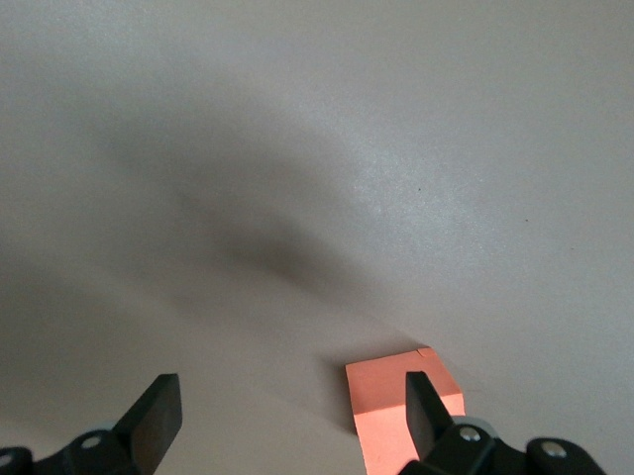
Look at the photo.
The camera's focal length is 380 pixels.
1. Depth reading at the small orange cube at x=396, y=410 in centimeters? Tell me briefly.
About 21.2 cm.
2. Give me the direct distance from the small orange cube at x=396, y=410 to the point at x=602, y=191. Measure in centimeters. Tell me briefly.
Best guess: 19.4 cm.
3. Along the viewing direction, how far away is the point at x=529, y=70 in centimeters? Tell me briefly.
Looks like 23.6 cm.
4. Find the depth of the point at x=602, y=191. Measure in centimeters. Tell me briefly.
The camera is 24.9 cm from the point at x=602, y=191.
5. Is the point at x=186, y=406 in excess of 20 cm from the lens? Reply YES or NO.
YES.
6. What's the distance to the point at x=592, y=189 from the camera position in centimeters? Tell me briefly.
The camera is 24.8 cm from the point at x=592, y=189.
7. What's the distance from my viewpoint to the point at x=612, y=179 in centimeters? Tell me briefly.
Close to 24.7 cm.
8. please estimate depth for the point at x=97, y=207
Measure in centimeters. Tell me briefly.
The point at x=97, y=207 sits about 25.1 cm away.
